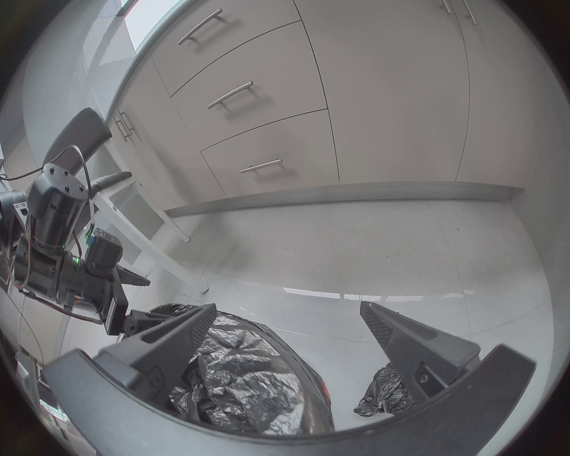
| estimated depth of pixel column 330, row 218 | 53 centimeters |
| further back: pixel column 402, row 202 or pixel column 351, row 126 | pixel column 402, row 202 |
| pixel column 355, row 299 distance from lens | 32 centimeters |
| sensor-to-pixel column 165, row 178 distance | 64 centimeters |
| distance camera to pixel column 413, row 162 | 33 centimeters |
| estimated depth of pixel column 342, row 123 | 33 centimeters |
| d(pixel column 355, row 299, pixel column 351, row 126) | 42 centimeters |
